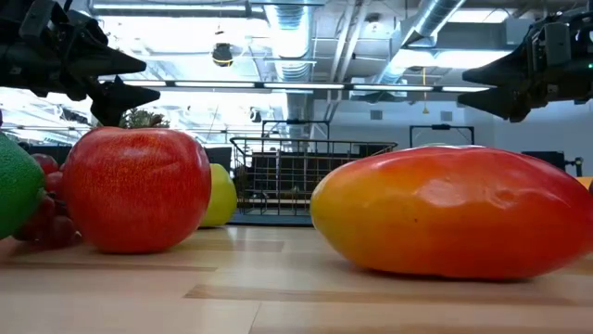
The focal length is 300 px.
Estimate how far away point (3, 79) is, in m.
0.36
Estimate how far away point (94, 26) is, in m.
0.40
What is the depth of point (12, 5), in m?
0.37
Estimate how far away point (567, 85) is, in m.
0.37
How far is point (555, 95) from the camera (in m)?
0.37
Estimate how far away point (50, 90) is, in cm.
37.8
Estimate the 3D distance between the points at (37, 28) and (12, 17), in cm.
12.5
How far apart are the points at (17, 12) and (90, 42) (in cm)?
11.6
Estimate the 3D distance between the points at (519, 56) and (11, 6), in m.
0.62
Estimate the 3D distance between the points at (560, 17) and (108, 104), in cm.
58.8
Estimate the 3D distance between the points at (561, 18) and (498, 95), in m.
0.12
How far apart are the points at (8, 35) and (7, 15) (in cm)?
2.9
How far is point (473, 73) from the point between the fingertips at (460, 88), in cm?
4.7
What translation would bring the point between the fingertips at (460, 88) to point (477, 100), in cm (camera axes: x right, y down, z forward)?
3.9, 1.2, 2.6
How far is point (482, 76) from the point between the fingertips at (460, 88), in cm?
5.2
